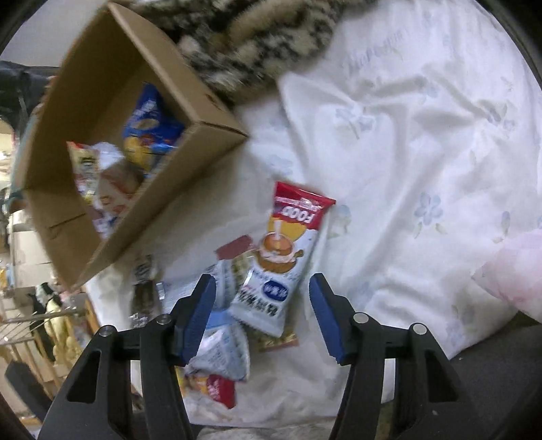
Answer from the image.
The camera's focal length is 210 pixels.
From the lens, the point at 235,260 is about one hundred sixty-three millimetres away.
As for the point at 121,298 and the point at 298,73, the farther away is the point at 121,298.
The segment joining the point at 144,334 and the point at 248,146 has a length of one hundred fifty millimetres.
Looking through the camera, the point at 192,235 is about one hundred eighty-seven millimetres away.
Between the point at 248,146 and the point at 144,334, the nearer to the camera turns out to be the point at 144,334.
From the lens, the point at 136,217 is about one hundred thirty-five millimetres away.
